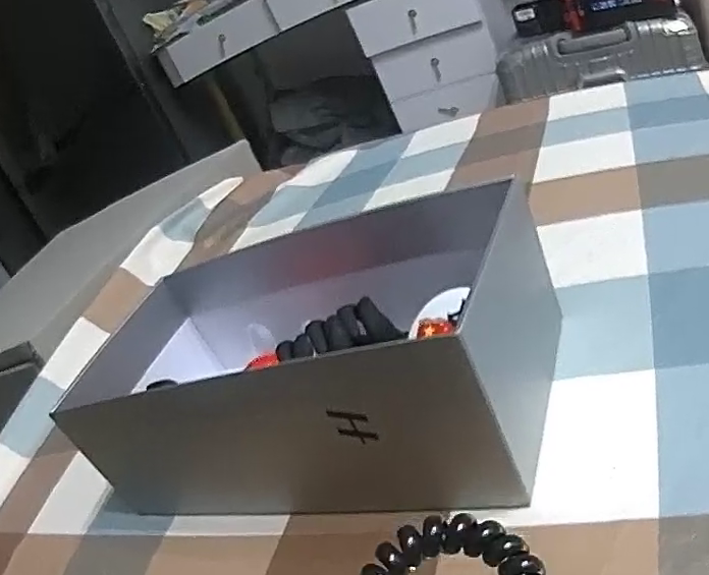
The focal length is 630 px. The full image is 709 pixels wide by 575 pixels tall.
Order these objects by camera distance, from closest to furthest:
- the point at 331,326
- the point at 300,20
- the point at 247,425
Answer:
the point at 247,425 < the point at 331,326 < the point at 300,20

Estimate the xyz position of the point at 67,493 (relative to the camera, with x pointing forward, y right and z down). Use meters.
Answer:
(0.312, -0.164, 0.103)

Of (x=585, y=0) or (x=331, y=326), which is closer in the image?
(x=331, y=326)

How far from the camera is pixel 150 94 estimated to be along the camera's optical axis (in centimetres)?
191.5

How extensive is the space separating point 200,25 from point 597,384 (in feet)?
6.124

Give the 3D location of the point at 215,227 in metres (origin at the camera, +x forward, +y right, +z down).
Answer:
(0.575, -0.129, -0.059)

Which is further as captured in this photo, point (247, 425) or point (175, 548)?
point (175, 548)

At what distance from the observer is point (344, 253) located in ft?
0.852

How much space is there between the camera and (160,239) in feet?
1.842

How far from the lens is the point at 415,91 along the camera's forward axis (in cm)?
171.1

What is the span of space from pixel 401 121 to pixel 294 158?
40.9 centimetres

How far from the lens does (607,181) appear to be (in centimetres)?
33.4

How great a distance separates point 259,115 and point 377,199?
1.850 m

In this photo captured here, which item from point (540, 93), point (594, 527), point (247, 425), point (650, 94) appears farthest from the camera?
point (540, 93)

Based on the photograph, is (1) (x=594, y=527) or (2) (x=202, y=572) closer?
(1) (x=594, y=527)

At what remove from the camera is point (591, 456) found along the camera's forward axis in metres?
0.175

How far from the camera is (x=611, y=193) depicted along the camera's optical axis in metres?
0.318

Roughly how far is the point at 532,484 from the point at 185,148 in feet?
6.616

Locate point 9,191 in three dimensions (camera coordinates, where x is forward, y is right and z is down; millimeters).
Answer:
(2401, -1476, -489)

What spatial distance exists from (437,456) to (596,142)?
29.9 centimetres

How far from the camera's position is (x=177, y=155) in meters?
2.007

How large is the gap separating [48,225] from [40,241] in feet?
0.445

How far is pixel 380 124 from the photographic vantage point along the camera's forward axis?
1954 mm
